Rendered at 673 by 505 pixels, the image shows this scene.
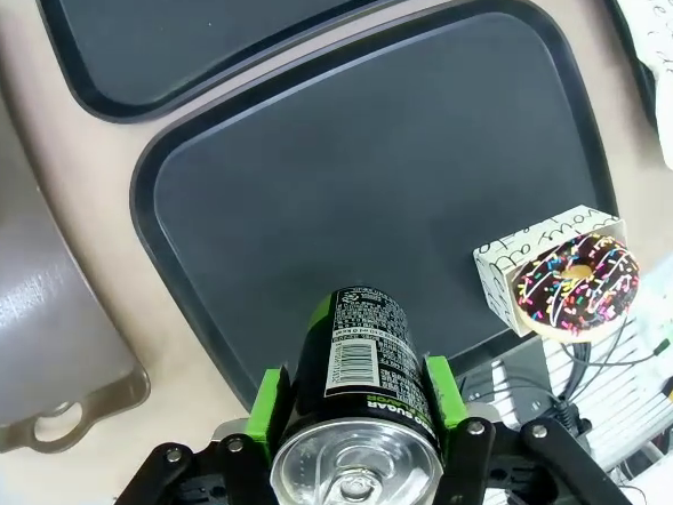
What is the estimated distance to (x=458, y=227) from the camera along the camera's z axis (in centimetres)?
29.7

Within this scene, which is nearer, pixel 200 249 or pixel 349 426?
pixel 349 426

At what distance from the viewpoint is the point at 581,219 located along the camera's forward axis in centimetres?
27.7

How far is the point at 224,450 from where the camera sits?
94 mm

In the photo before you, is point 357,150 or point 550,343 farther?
point 550,343

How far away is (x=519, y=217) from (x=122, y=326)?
325 mm

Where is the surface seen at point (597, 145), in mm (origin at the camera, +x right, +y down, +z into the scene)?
(211, -90, 283)

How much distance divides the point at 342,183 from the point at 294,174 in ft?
0.11

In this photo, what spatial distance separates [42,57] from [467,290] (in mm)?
383

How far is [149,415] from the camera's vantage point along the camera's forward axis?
12.69 inches

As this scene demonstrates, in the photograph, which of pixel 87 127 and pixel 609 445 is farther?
pixel 609 445

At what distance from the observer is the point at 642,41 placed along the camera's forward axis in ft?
0.75

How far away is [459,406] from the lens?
107 millimetres

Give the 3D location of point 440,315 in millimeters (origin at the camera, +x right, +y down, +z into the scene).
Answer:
(82, 50, 316)

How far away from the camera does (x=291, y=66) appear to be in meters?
0.26

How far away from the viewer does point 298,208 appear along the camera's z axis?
283mm
